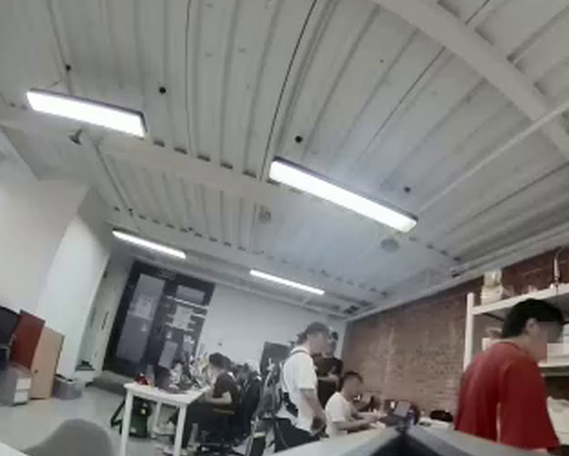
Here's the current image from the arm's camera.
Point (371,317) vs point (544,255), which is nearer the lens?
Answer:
point (544,255)
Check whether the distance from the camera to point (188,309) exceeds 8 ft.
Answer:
yes
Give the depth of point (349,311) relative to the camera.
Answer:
around 18.6 ft
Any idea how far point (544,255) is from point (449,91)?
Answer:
around 5.8 ft
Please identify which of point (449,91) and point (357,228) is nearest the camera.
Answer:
point (449,91)
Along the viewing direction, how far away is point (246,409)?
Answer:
around 9.4 ft
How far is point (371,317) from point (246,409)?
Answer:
around 9.7 ft
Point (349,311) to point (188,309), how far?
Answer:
around 10.8 ft
